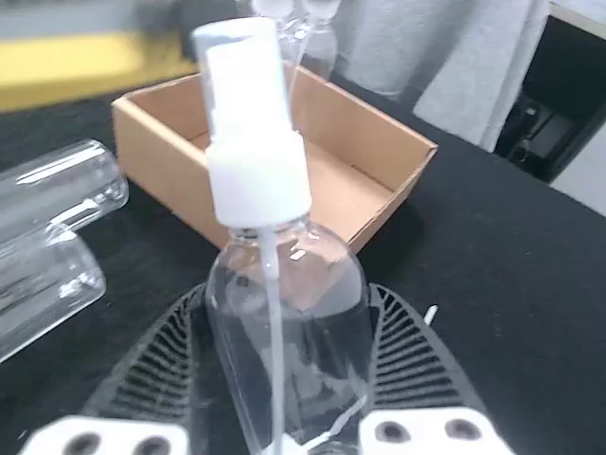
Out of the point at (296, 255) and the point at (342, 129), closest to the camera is the point at (296, 255).
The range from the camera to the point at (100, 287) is 8 in.
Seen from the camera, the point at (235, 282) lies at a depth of 4 in.
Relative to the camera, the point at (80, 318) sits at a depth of 8 in.
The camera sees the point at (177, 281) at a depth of 9 in.
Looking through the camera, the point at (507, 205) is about 14 in away.
